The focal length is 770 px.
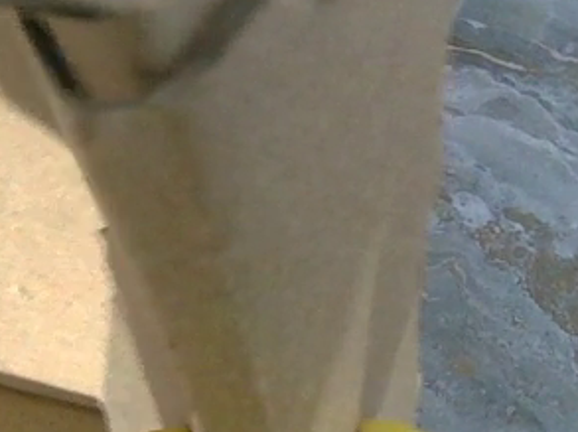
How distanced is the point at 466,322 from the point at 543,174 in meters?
0.071

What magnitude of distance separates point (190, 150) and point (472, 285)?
0.285 m

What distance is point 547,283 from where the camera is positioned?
31.3 centimetres

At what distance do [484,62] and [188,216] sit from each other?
317 mm

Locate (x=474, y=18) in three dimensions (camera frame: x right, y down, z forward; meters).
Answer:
(0.085, -0.091, 0.351)

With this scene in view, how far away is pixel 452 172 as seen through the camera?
0.331 m

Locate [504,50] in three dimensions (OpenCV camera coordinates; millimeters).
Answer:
(96, -74, 344)

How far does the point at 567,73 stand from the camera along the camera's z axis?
13.24 inches

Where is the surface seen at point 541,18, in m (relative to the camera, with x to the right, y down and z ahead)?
(0.114, -0.089, 0.345)

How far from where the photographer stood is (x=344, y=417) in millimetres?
84

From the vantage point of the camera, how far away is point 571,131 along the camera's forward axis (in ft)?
1.077

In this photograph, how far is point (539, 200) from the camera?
0.322 meters

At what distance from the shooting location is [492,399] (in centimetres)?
30.4

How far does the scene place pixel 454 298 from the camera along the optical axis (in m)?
0.317

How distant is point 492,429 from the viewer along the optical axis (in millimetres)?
301
